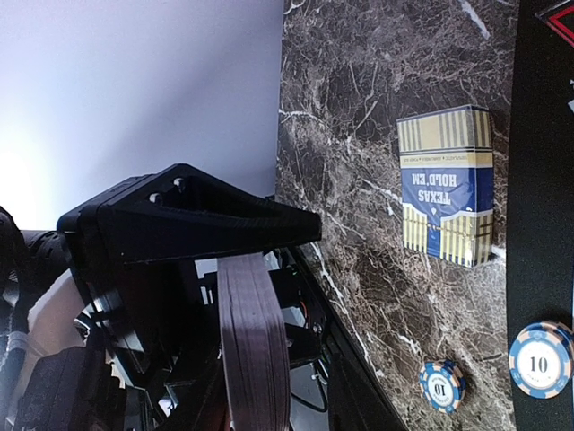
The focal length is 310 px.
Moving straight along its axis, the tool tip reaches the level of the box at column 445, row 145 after 97 mm.
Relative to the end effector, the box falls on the right.
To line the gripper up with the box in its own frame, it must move 56 mm up.
